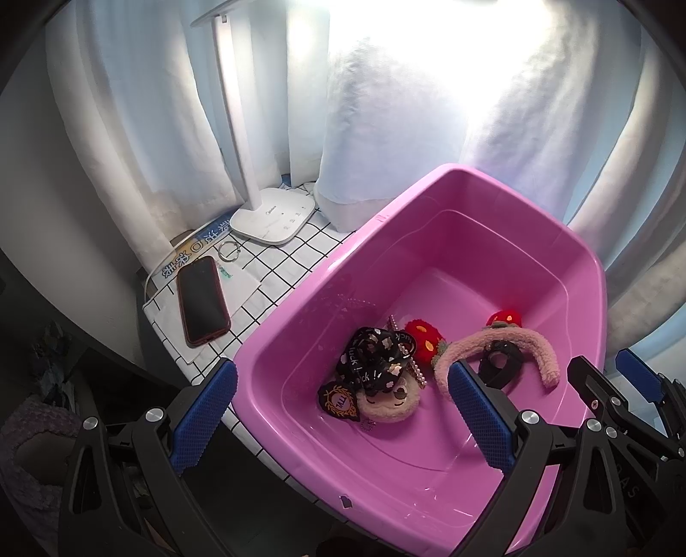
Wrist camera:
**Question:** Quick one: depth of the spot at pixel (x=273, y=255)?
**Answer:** 44.0cm

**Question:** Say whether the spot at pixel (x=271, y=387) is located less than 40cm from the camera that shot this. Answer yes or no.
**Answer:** yes

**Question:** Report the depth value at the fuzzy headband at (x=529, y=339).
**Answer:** 25.9cm

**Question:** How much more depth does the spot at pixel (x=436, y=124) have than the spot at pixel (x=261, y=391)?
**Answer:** 15.0cm

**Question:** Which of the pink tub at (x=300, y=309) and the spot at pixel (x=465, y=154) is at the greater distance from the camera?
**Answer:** the spot at pixel (x=465, y=154)

